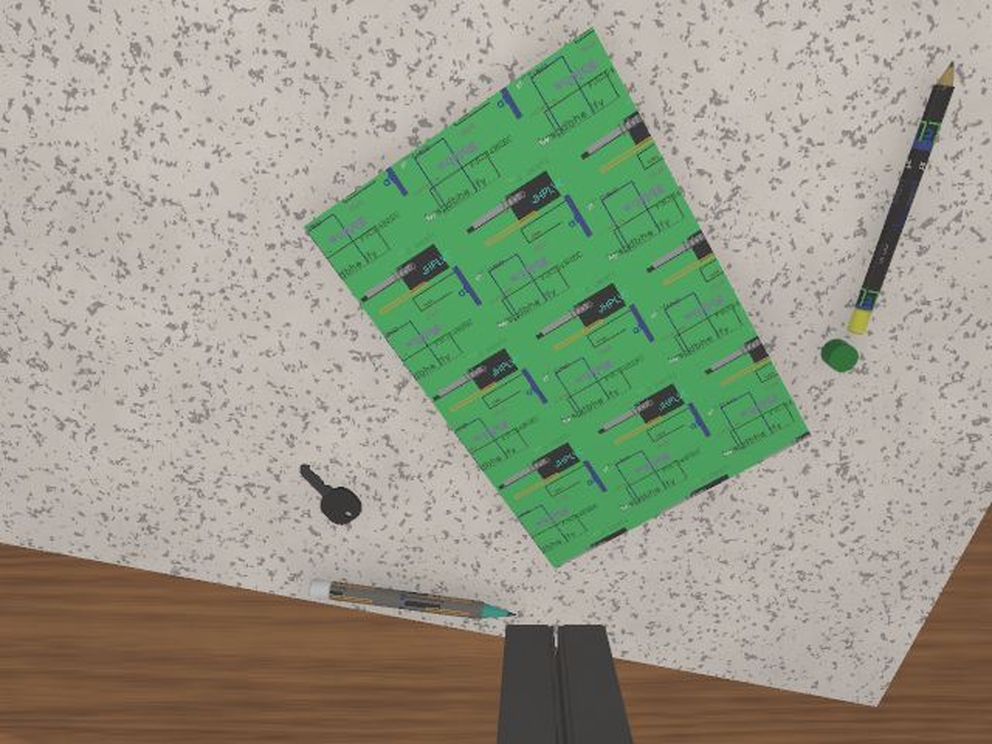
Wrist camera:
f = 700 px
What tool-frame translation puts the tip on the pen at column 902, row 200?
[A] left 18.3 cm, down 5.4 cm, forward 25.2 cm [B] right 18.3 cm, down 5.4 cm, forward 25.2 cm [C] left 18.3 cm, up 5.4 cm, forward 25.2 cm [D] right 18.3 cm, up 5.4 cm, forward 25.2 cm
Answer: D
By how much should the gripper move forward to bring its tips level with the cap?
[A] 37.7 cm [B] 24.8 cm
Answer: B
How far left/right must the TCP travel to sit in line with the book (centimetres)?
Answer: right 1.9 cm
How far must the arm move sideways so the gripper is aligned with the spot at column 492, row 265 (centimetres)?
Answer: left 1.8 cm
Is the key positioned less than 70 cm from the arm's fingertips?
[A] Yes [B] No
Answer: A
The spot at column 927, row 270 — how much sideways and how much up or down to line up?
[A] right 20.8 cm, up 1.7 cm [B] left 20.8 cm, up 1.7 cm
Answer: A
